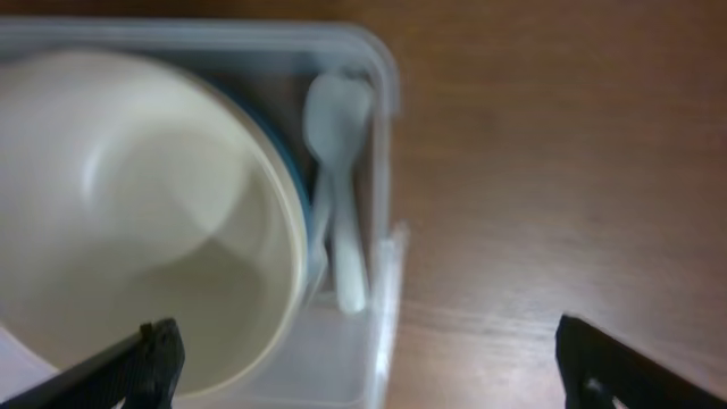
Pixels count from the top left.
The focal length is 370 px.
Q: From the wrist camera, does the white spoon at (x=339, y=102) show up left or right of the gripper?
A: left
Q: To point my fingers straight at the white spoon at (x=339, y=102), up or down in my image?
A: up
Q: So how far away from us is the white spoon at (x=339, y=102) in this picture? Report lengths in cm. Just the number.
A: 21.9
